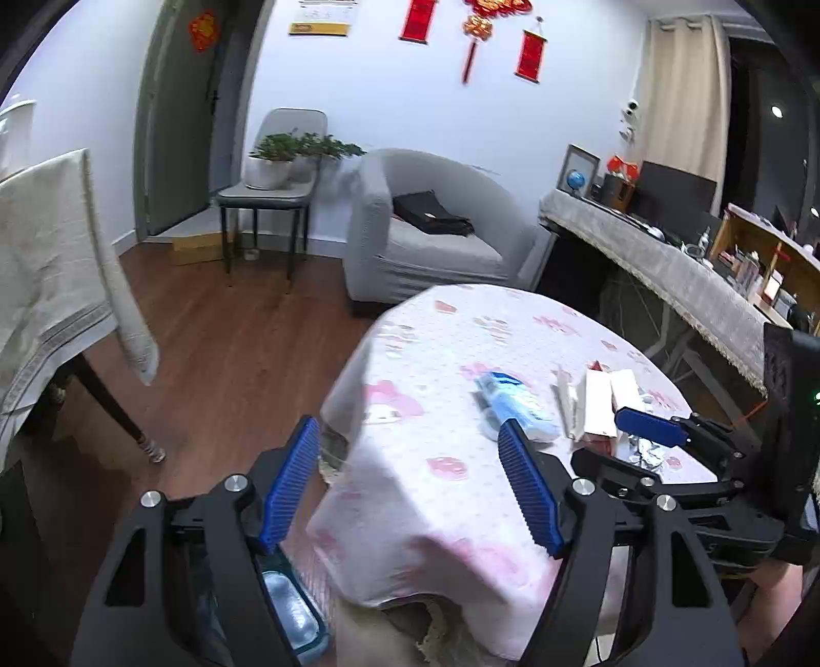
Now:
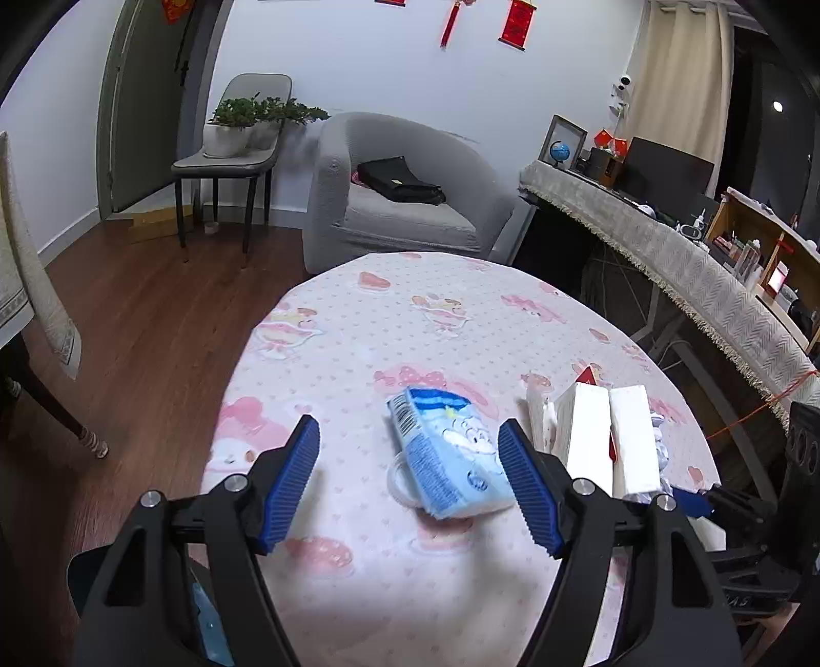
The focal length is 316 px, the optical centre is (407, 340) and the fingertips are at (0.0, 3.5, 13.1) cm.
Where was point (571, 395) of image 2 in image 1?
[584, 378]
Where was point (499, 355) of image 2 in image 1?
[536, 357]
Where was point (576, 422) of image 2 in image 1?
[588, 396]
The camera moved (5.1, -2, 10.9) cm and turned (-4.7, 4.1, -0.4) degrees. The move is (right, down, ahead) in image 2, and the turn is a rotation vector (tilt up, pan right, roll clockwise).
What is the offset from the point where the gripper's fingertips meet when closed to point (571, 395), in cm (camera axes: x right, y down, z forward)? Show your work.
Same point in image 1: (584, 378)
Lens distortion: large, but it mostly cancels out here
With the camera's turn undone = (584, 378) rotated by (4.7, -4.1, 0.4) degrees = (554, 352)
Parallax in y = 352 - 395 = -43 px
Pixels from centre = 352 - 340 = 12 px
Depth = (focal length · move down - pixels from centre · move ahead) / parallax = (316 · (-2) - 12 · 10.9) / (-43) = (-632 - 130.8) / (-43) = -762.8 / (-43) = 17.7 cm
Right of the camera ≈ 10.3 cm
Down from the camera ≈ 3.5 cm
Offset = (right, down, depth) - fingertips = (10.3, 3.5, 17.7) - (0.0, 3.5, 13.1) = (10.3, 0.0, 4.6) cm
Between the fingers? no
